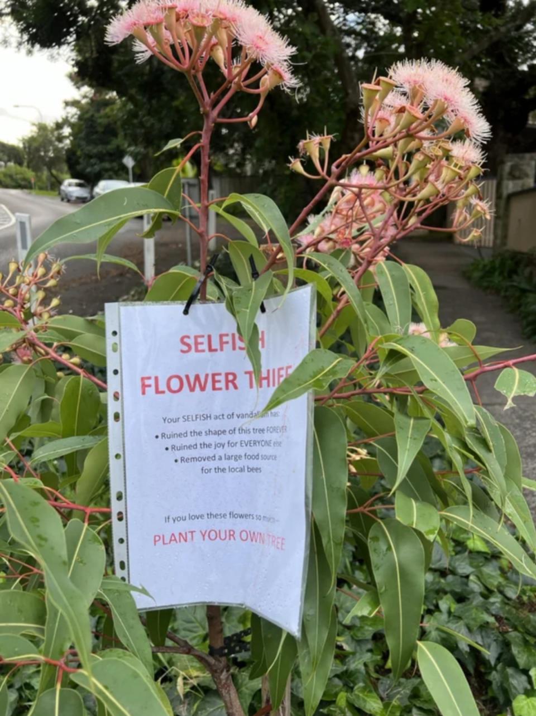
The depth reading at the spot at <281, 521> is 37.9 inches.
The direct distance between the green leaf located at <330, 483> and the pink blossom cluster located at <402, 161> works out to 13.1 inches.
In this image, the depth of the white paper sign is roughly 38.5 inches.
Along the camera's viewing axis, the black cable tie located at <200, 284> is 37.8 inches out.
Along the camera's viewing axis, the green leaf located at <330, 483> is 37.3 inches out.
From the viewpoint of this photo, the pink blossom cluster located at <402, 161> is 38.8 inches away.
